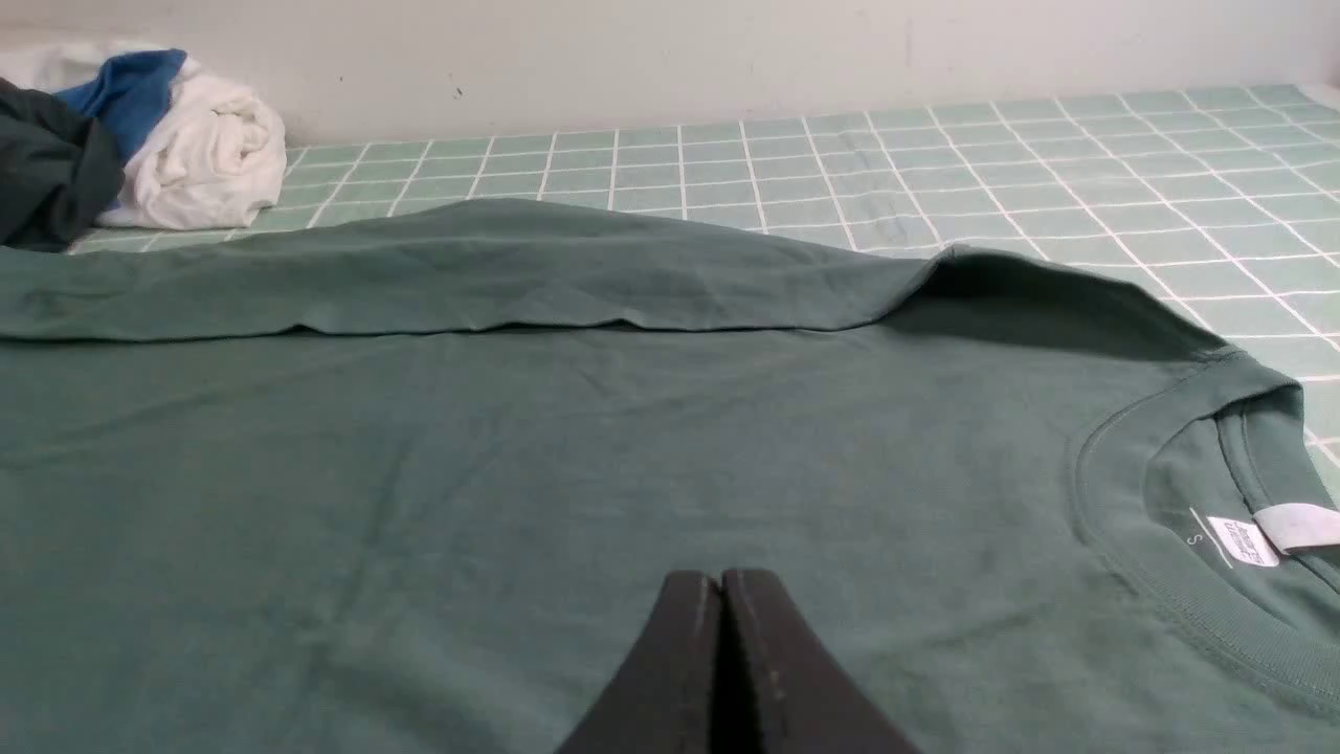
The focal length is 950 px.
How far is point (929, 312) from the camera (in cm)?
48.3
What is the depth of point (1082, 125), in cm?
71.9
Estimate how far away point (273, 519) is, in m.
0.373
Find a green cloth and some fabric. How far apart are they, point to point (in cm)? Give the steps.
Green cloth: pixel (383, 441), depth ≈ 41.2 cm
Fabric: pixel (123, 97), depth ≈ 69.8 cm
Difference across the image ≈ 36.9 cm
Depth difference = 69.8 - 41.2 = 28.6 cm
Total distance = sqrt(difference across the image^2 + depth difference^2) = sqrt(36.9^2 + 28.6^2) = 46.7 cm
